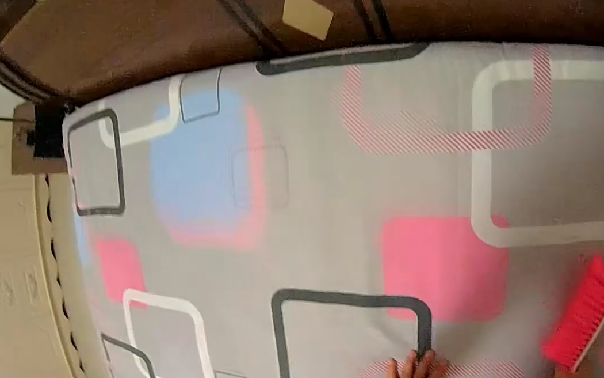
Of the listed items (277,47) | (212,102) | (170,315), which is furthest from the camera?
(170,315)

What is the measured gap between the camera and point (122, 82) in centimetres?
67.7

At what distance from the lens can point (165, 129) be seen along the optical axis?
25.98 inches

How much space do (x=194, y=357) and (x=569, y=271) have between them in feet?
2.464

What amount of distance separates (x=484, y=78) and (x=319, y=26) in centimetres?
24.6

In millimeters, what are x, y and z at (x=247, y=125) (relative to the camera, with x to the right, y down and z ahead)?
(-93, -105, 583)

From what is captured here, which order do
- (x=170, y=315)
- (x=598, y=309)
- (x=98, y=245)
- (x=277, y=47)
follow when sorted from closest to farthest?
(x=598, y=309), (x=277, y=47), (x=170, y=315), (x=98, y=245)

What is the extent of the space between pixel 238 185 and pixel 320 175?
0.155 meters

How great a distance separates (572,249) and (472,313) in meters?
0.183

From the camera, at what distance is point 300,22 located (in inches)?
18.58

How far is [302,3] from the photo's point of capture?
1.431 ft

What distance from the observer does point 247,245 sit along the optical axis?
622 mm

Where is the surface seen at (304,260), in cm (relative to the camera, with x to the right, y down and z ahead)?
(0.2, 11.8, 58.1)

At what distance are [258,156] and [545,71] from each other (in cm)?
45.9

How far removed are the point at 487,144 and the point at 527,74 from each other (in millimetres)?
115

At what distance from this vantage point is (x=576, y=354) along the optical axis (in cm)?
37.7

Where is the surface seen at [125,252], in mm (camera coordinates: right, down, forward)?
(-437, 151, 775)

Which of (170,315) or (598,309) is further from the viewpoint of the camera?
(170,315)

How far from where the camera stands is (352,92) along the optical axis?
19.82 inches

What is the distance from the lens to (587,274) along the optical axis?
0.370 metres

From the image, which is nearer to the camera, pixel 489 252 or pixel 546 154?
pixel 546 154

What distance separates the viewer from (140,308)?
0.763 meters

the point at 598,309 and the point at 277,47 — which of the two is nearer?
the point at 598,309
